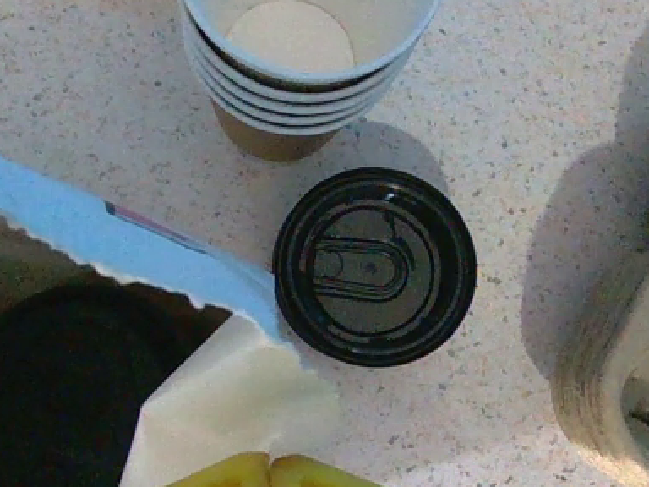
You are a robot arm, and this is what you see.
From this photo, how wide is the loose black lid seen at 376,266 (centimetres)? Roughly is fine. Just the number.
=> 9
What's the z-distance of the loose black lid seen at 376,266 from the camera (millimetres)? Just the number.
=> 312
